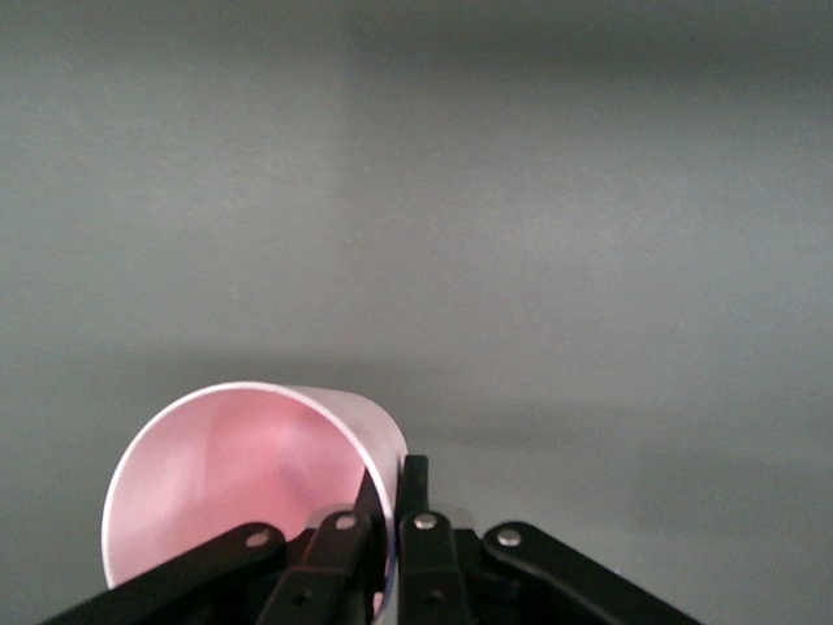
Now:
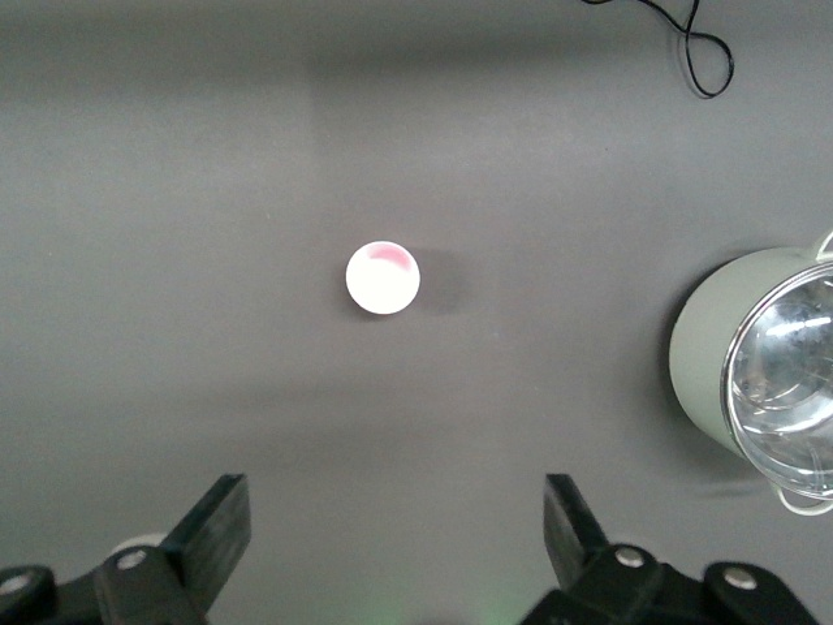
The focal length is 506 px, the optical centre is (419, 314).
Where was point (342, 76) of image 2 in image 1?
[415, 59]
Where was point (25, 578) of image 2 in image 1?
on the gripper
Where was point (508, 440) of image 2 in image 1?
out of view
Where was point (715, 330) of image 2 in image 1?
out of view
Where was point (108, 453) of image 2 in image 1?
out of view
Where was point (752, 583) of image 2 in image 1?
on the gripper
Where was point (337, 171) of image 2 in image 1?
[378, 230]
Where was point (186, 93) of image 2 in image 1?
[128, 52]
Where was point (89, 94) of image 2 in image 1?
out of view
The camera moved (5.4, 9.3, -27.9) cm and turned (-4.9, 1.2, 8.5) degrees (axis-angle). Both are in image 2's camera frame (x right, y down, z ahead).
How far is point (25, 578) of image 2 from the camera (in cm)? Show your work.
In image 1: it moves with the camera, so can't triangulate
Estimated depth: about 9.9 cm
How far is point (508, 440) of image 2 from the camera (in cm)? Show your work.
In image 1: out of view, so can't triangulate
Estimated depth: about 64.4 cm
